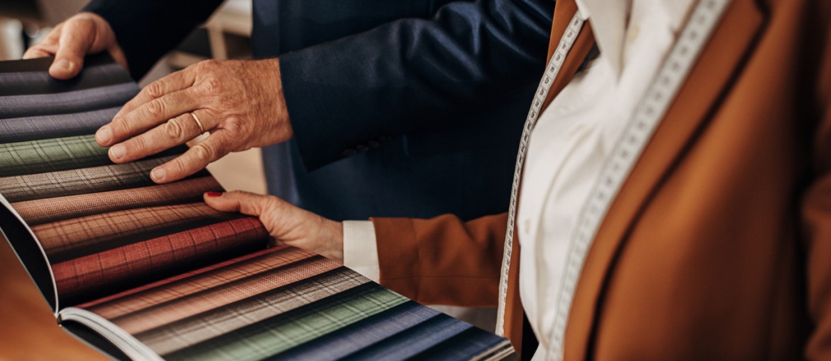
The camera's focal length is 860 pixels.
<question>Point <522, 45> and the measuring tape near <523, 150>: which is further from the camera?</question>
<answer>point <522, 45></answer>
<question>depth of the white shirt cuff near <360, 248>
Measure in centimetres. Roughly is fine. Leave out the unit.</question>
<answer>94</answer>
